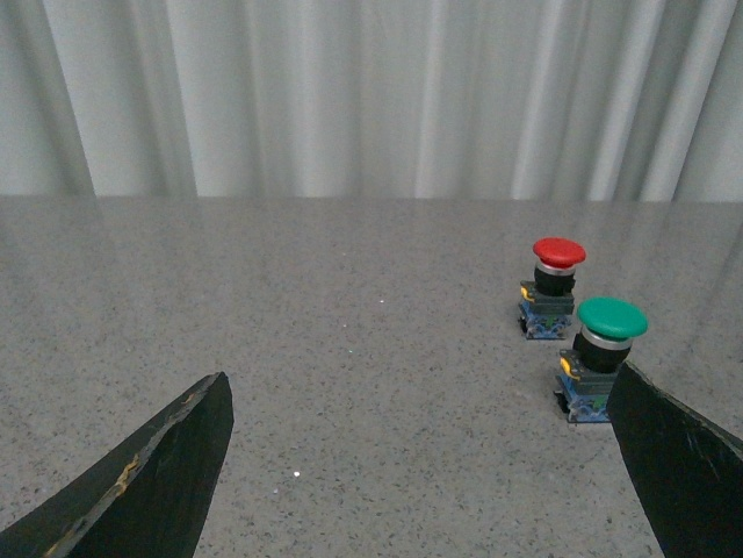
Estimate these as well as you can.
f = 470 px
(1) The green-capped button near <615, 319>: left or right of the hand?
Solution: right
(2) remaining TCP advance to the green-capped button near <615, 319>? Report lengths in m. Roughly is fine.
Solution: 0.14 m
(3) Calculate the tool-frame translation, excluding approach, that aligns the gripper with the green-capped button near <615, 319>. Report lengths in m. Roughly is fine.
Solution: 0.13 m right; 0.08 m down
